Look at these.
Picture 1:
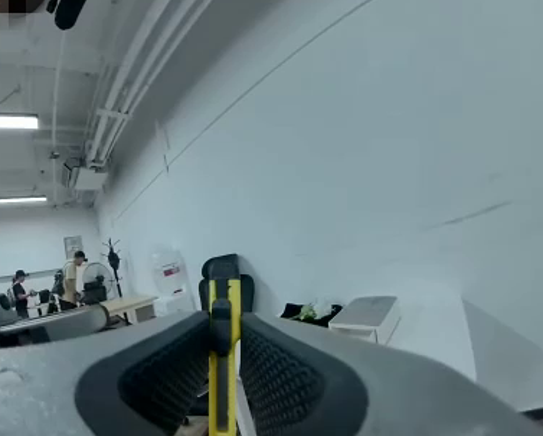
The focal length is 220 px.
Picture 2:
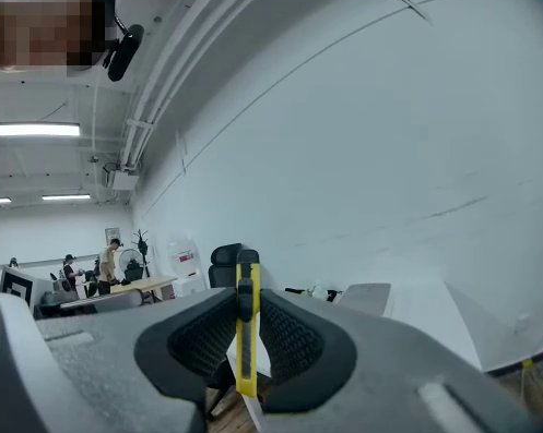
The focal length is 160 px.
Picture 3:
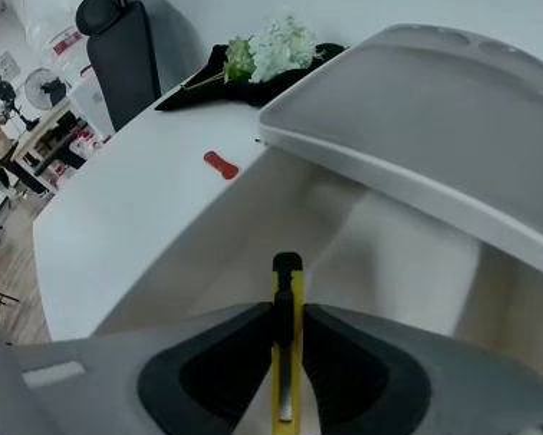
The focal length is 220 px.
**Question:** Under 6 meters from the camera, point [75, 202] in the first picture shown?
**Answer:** Yes

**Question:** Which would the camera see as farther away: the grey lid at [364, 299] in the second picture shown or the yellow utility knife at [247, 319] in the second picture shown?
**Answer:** The grey lid

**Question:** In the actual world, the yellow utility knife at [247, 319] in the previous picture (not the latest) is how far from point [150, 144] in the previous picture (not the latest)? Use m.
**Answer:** 3.57 meters

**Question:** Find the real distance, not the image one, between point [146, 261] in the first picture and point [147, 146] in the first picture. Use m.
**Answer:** 1.47 meters

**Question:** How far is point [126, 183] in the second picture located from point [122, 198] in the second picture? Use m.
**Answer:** 1.51 meters

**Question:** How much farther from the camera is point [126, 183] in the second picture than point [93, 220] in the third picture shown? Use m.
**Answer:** 2.27 meters

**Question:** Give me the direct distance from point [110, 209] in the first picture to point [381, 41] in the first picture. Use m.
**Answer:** 4.36 meters

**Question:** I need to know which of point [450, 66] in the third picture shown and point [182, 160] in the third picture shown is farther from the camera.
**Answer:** Point [182, 160] in the third picture shown

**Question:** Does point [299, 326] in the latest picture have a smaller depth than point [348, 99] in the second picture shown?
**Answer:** Yes

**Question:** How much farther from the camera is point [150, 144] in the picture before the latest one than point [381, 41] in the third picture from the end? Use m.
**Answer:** 1.63 meters

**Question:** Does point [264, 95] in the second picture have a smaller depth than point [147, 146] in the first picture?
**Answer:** Yes

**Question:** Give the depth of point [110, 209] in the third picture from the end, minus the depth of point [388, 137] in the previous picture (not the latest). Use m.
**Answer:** 2.65 meters

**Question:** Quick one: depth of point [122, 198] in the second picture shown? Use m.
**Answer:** 3.44 meters

